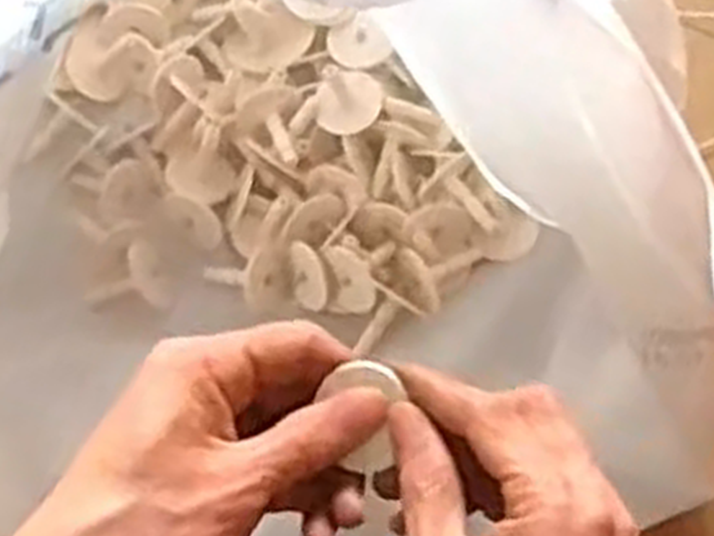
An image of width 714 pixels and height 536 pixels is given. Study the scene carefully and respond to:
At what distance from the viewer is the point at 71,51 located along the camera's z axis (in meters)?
0.68

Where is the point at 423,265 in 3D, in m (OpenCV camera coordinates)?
(0.034, -0.001, 0.647)

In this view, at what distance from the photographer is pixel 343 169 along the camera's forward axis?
669 millimetres

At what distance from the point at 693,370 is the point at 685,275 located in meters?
0.08

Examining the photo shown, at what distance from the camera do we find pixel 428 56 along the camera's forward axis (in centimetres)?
55.8

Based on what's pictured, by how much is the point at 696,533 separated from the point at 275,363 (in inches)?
12.05

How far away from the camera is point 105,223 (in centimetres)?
66.6

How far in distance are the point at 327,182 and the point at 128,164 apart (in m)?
0.10

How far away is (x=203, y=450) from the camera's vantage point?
15.52 inches

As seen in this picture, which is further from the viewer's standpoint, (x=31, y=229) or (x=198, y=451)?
(x=31, y=229)

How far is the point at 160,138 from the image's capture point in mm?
677

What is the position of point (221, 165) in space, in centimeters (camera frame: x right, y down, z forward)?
(-7.2, -5.4, 67.6)

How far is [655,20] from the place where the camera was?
60.3cm

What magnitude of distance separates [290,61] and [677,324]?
272mm

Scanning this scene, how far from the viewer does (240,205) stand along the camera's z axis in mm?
666

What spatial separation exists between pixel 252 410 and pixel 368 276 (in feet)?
0.73

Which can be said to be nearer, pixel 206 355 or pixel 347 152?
pixel 206 355

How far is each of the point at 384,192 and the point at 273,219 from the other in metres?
0.06

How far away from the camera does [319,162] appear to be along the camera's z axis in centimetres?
67.0

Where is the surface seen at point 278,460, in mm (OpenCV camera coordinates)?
(-24, 60, 405)

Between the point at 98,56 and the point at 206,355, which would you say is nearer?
the point at 206,355
